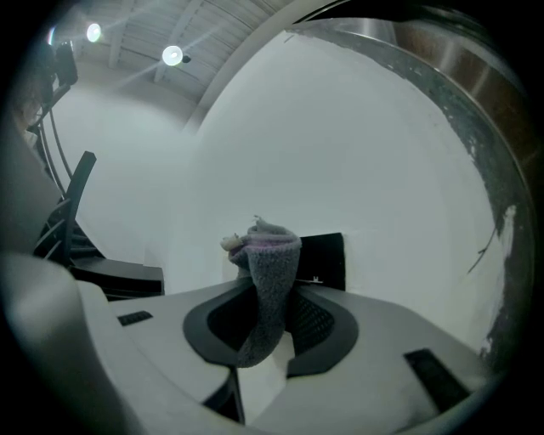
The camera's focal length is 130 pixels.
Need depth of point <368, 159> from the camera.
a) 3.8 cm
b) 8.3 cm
b
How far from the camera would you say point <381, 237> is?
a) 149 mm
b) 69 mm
b
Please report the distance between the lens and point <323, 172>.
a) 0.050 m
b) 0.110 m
b
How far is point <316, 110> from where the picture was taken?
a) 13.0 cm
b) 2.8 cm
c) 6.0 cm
a
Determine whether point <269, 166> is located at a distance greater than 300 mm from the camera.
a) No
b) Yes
a
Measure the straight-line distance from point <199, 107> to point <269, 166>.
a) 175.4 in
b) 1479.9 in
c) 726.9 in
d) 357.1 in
a
